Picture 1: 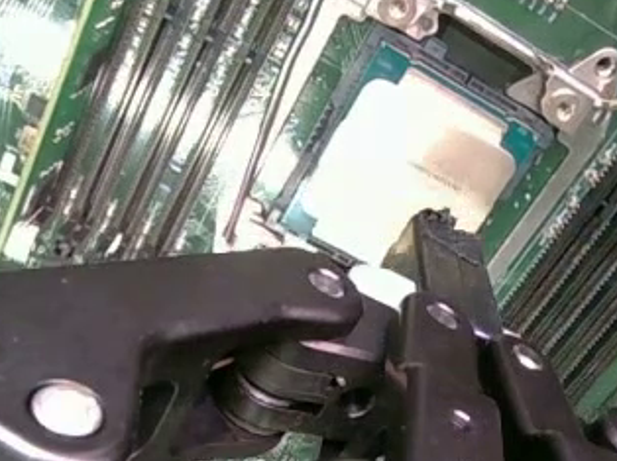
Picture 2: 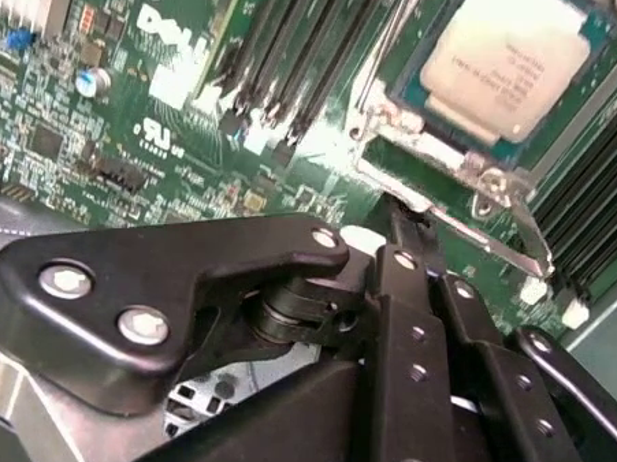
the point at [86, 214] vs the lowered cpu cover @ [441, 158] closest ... the lowered cpu cover @ [441, 158]
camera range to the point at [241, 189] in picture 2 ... 22 centimeters
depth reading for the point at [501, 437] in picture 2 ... 8 centimeters
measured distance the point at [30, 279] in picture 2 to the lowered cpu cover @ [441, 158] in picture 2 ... 15 centimeters
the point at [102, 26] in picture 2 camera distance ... 20 centimeters
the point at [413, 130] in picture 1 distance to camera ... 19 centimeters
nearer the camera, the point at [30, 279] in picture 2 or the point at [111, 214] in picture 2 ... the point at [30, 279] in picture 2
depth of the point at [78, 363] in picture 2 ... 7 centimeters
